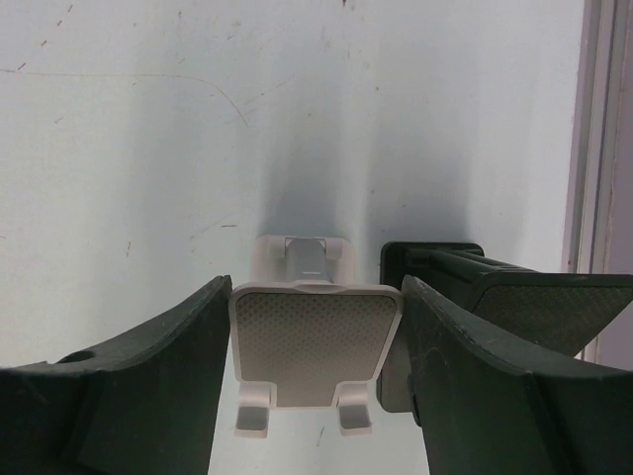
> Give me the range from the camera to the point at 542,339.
Around 0.164 meters.
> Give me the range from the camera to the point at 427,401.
Around 0.112 meters.
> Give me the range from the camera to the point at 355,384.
Around 0.174 meters.
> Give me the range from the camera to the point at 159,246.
Around 0.248 meters.
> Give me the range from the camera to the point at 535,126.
Around 0.276 meters.
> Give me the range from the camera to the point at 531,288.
Around 0.144 meters.
